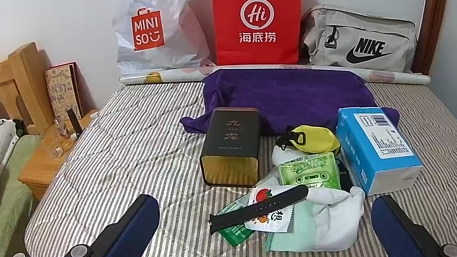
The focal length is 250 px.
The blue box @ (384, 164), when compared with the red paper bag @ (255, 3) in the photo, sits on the right.
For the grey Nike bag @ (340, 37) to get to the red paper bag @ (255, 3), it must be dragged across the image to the left.
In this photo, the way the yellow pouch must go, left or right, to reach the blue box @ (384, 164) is right.
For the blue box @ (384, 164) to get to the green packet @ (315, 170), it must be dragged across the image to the left.
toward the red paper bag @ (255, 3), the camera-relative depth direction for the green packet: farther
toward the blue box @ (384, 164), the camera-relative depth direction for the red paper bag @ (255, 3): closer
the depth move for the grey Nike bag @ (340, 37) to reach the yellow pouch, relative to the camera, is closer
